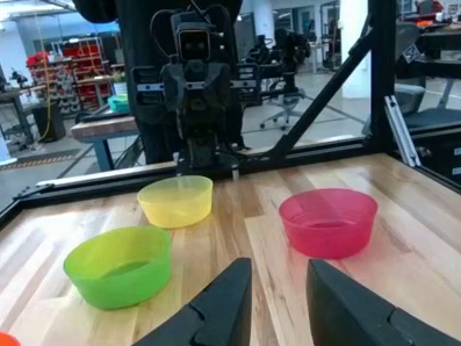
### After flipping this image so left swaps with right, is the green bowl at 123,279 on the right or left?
right

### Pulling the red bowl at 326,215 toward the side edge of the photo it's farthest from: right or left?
left

